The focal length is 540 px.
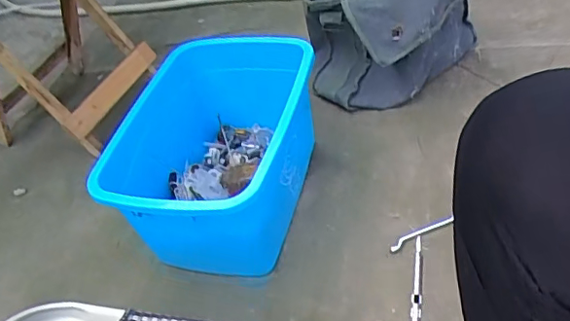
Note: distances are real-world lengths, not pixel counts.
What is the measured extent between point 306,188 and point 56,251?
0.46m

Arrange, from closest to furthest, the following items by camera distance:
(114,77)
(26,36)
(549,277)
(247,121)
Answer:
(549,277)
(247,121)
(114,77)
(26,36)

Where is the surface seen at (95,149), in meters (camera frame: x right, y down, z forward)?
(-0.397, -0.023, 1.139)

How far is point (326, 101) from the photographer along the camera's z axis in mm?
1126

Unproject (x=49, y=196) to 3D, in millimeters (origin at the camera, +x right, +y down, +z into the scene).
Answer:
(-472, 73, 1087)

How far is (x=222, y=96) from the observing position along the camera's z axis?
102.9cm

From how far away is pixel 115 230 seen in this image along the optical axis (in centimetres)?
101.8

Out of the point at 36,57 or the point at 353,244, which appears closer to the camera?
the point at 353,244

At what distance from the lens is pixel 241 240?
775 mm

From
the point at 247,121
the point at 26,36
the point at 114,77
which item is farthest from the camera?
the point at 26,36

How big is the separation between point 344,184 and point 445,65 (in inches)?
13.70

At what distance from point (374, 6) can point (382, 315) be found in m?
0.53

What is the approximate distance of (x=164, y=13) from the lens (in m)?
1.57

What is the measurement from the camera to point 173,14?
5.144ft

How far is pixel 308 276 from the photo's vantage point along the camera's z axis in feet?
2.74

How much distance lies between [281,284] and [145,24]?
105.4 centimetres

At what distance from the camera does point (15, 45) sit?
155.0cm

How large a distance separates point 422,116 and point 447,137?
8.3cm

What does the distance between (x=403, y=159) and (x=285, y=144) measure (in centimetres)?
23.2

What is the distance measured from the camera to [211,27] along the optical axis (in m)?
1.54

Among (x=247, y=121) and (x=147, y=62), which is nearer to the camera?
(x=247, y=121)

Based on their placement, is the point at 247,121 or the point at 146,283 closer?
the point at 146,283

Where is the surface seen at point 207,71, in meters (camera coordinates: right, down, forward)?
(-0.143, -0.164, 1.002)
